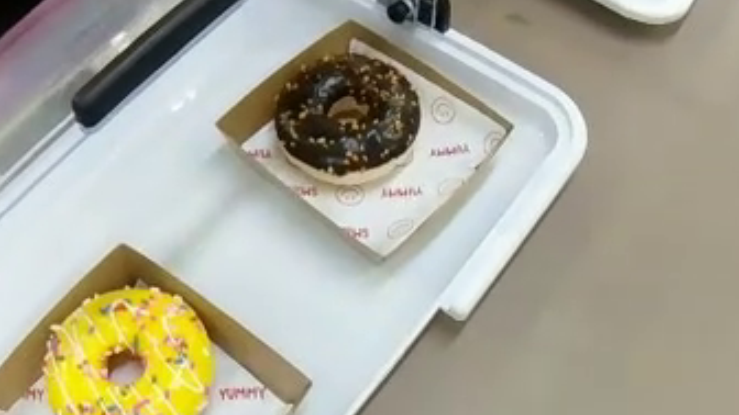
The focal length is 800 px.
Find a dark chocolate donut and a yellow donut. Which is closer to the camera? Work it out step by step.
Dark chocolate donut: at (348, 108), depth ≈ 50.1 cm
Yellow donut: at (144, 323), depth ≈ 42.3 cm
Depths: 42.3 < 50.1
Closer to the camera: yellow donut
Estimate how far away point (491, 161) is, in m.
0.505
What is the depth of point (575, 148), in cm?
48.5
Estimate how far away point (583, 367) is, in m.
0.447
